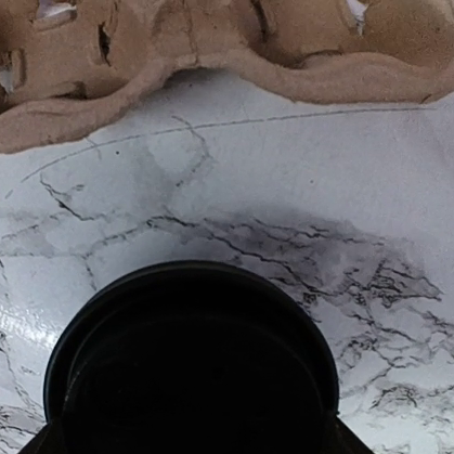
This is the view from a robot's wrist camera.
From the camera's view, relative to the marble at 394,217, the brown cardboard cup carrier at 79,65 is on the left.
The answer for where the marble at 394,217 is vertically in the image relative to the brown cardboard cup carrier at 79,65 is down.
